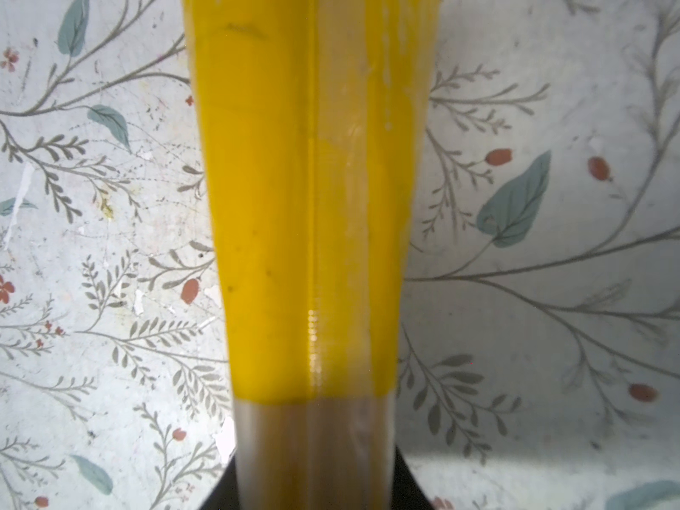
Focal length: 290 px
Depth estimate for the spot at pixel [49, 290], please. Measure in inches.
4.9
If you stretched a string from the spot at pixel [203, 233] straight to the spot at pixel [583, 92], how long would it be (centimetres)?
14.5
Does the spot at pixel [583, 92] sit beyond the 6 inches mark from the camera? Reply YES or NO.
NO
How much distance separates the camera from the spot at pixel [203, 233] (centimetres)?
11.6
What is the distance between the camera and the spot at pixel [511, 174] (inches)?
4.1
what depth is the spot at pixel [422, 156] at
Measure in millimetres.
106
